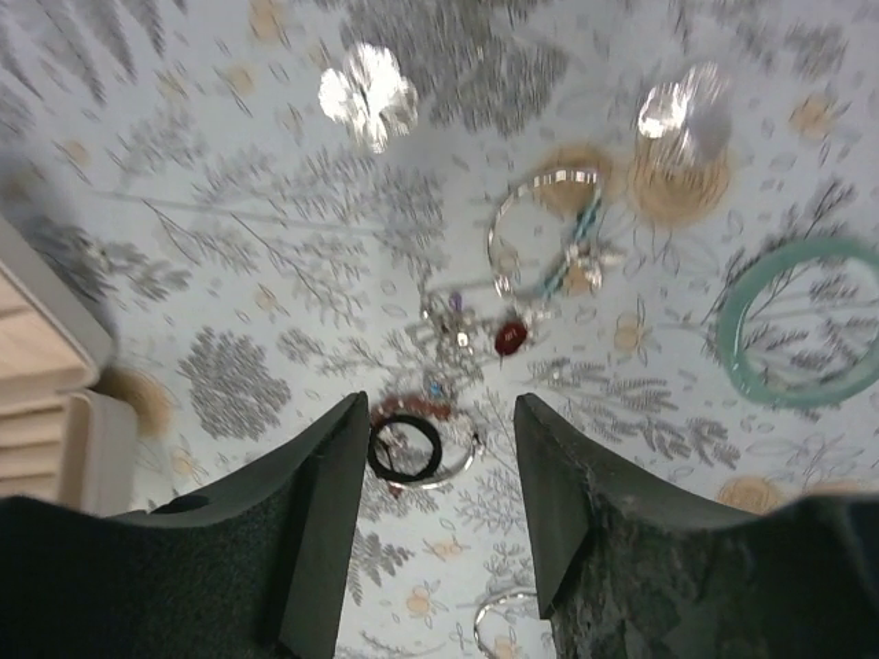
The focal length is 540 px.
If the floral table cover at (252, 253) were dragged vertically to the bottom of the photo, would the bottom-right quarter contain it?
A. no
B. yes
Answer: A.
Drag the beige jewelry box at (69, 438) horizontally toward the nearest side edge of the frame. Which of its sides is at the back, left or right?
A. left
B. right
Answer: B.
